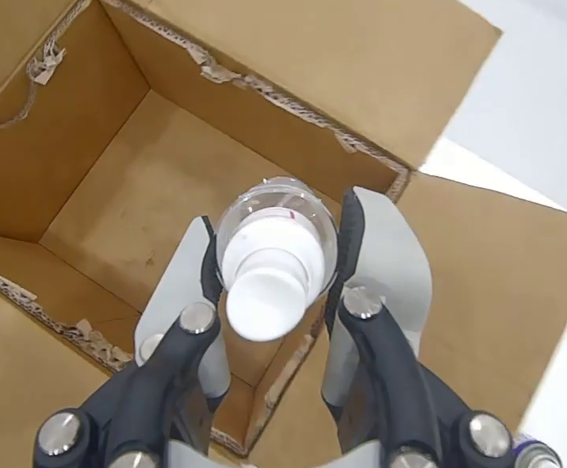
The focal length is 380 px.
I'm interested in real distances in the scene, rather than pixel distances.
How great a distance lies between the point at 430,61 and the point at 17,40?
310mm

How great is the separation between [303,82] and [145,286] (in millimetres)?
269

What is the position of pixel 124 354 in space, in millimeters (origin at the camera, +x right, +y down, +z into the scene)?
(-116, 88, 286)

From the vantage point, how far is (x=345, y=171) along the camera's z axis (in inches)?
13.20

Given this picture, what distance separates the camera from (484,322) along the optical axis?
214 mm

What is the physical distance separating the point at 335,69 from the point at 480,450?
256 mm

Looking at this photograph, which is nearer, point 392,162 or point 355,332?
point 355,332

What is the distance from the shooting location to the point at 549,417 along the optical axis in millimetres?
410

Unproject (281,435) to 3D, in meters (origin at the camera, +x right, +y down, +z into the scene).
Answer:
(-0.002, 0.127, 0.252)

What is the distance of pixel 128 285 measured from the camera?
1.355 ft

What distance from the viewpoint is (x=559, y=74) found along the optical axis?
1129mm

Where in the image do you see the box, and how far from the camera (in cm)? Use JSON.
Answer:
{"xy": [304, 0], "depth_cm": 27.1}

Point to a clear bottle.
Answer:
(269,270)

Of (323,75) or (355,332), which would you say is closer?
(355,332)

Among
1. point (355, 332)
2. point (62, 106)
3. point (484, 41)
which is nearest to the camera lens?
point (355, 332)

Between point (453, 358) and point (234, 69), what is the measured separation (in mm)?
250

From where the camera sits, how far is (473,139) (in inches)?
43.89

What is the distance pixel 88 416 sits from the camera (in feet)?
0.256

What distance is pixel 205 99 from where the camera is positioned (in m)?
0.368
